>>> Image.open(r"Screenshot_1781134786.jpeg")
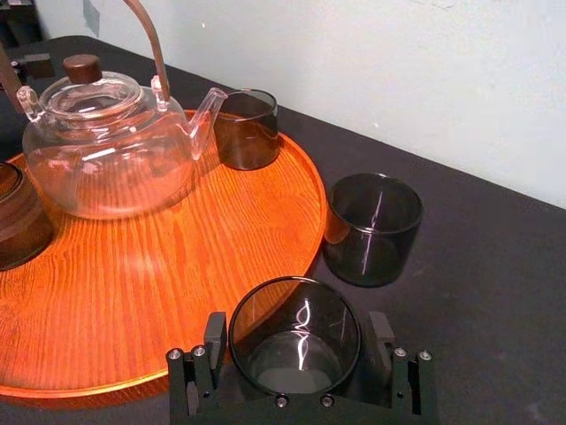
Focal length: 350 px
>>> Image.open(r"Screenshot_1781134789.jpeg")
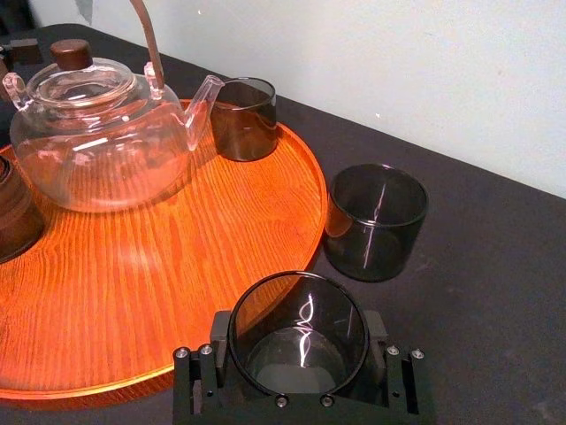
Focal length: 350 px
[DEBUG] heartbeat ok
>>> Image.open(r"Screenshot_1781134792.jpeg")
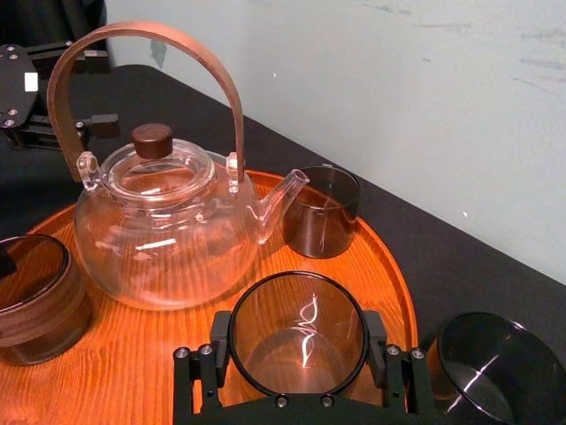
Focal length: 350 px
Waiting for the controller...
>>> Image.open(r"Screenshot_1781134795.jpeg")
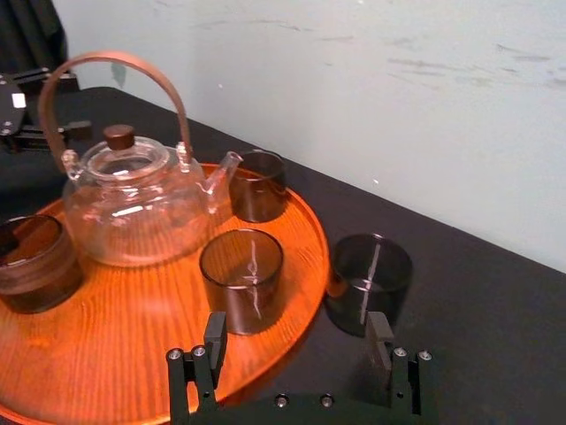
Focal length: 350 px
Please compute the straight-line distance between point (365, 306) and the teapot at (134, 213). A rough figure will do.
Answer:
The distance is about 21 centimeters.
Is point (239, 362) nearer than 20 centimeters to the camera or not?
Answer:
Nope
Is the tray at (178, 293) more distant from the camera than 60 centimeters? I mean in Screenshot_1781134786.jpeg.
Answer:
Nope
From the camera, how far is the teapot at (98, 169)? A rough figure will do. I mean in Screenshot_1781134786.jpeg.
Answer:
That's 27 centimeters.
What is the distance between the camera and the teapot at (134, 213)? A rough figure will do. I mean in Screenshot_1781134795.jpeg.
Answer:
It's 31 centimeters away.
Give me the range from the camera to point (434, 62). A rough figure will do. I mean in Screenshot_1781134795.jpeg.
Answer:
About 34 centimeters.
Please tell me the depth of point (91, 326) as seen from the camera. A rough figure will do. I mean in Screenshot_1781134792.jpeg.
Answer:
26 centimeters from the camera.
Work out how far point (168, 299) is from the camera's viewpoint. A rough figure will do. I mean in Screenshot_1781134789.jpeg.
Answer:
Approximately 24 centimeters.
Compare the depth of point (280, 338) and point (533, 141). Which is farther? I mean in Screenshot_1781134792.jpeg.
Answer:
That would be point (533, 141).
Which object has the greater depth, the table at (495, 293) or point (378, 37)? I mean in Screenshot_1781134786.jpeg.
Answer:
Point (378, 37) is more distant.
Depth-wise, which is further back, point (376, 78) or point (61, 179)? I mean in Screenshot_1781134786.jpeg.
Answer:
It would be point (376, 78).
